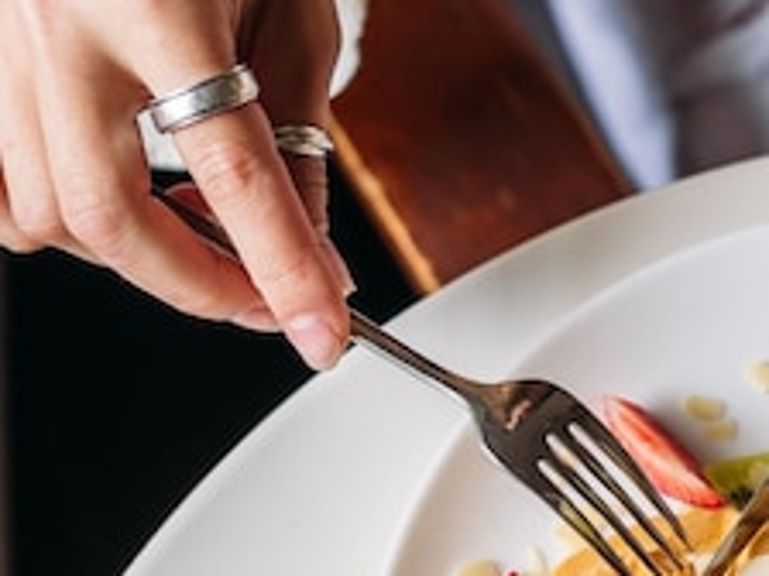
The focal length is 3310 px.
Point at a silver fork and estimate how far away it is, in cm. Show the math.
Location: (544, 454)
Opposite edges: (159, 193), (688, 557)
Size in the image = sqrt((688 - 159)^2 + (557 - 193)^2) = 642 px
Physical size: about 14.5 cm
Depth = focal length * physical size / size in the image = 3310 * 14.5 / 642 = 74.8 cm
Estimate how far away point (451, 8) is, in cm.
83.8
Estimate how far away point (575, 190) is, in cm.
82.0
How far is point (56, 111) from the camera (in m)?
0.69
